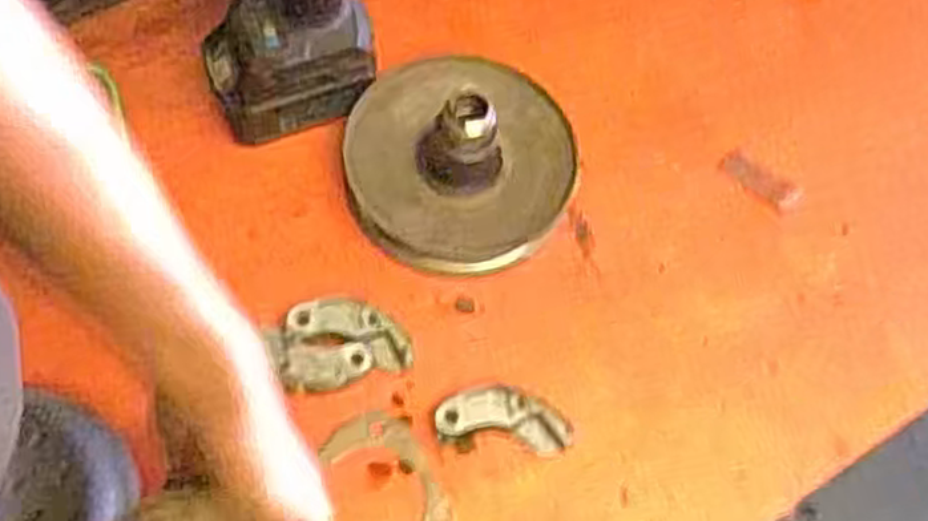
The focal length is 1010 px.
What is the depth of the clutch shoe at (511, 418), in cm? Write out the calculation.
Opposite edges: (433, 411), (572, 428)
True span across the line of sight ≈ 8.8 cm
Span in the image = √((572 − 433)² + (428 − 411)²) = 140 px
Distance = focal length × true span ÷ span in the image = 1010 × 8.8 ÷ 140 = 63.5 cm
